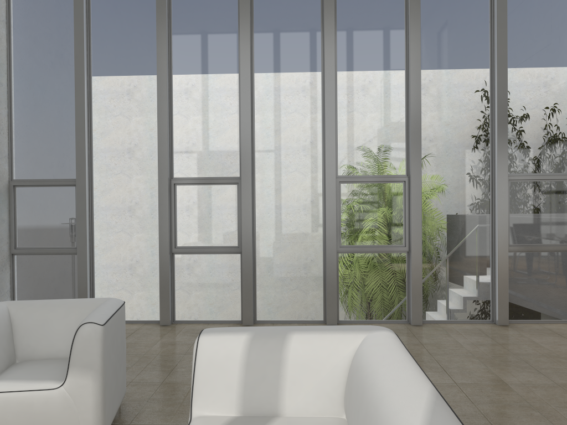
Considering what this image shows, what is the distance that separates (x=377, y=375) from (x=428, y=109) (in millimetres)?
4200

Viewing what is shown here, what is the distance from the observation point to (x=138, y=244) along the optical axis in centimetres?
550

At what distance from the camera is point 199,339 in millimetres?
2287

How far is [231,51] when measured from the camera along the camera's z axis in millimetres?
5441

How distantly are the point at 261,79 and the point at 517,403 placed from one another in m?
3.94

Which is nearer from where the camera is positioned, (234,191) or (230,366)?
(230,366)

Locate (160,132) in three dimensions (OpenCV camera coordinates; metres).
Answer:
(-1.34, -0.87, 5.36)

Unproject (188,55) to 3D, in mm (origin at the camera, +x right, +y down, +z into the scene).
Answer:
(-1055, -1751, 5458)

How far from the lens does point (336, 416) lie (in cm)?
216

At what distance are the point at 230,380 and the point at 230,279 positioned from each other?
10.8 ft

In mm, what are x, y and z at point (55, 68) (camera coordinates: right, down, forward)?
(-2566, -1621, 5517)

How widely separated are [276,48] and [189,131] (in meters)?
1.33

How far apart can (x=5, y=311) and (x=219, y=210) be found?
275cm

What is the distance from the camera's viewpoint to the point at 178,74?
546cm

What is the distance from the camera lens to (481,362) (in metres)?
4.01

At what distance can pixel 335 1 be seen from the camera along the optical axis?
212 inches

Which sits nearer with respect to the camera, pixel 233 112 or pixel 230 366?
pixel 230 366

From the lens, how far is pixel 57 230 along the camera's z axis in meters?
5.54

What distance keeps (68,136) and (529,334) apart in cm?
531

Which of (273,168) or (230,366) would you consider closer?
(230,366)

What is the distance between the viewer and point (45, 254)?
5.54 m
